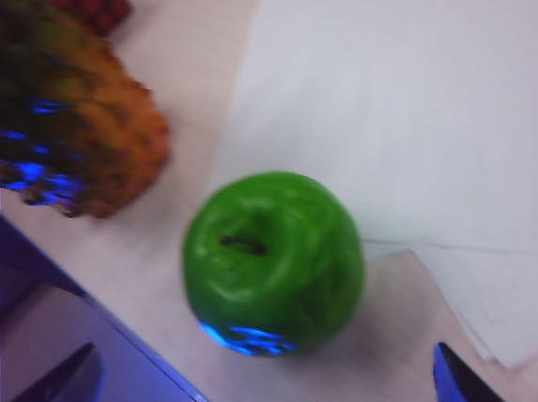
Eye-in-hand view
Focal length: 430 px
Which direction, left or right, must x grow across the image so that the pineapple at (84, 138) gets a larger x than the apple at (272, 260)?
Left

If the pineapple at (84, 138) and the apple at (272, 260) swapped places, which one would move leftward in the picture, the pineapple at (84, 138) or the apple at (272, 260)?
The apple

